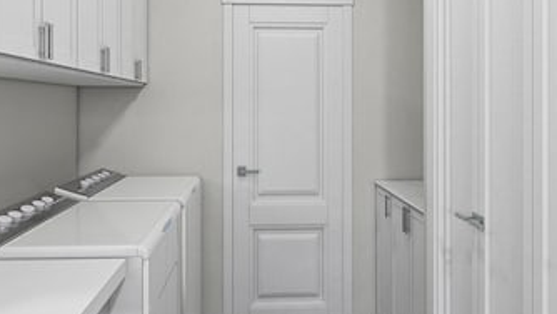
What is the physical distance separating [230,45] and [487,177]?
6.30ft

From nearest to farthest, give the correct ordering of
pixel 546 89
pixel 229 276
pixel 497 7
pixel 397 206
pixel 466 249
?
pixel 546 89
pixel 497 7
pixel 466 249
pixel 397 206
pixel 229 276

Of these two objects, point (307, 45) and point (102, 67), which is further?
point (307, 45)

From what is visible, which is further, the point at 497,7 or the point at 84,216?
the point at 84,216

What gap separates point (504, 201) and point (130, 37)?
198cm

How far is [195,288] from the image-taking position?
287 cm

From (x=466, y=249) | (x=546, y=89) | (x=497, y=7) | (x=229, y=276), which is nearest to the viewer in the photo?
(x=546, y=89)

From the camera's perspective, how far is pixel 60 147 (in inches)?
115

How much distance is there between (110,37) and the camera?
236 cm

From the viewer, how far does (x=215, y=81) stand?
3230mm

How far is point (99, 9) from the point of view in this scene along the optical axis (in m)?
2.17

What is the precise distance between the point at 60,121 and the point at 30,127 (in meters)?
0.43

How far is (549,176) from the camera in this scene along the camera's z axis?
135 cm

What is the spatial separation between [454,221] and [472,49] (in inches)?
25.5

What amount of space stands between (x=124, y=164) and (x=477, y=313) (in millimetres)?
2173

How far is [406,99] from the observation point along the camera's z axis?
3.32m

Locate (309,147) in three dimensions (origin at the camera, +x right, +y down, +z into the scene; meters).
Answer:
(0.19, -0.06, 3.32)

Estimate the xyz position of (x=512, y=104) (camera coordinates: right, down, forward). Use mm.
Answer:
(676, -155, 1531)

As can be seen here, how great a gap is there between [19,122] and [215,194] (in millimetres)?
1283

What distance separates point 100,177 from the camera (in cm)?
278

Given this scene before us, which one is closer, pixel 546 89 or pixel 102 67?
pixel 546 89

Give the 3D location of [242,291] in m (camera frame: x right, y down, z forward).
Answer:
(-0.22, 0.82, 3.36)

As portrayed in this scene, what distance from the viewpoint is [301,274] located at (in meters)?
3.39
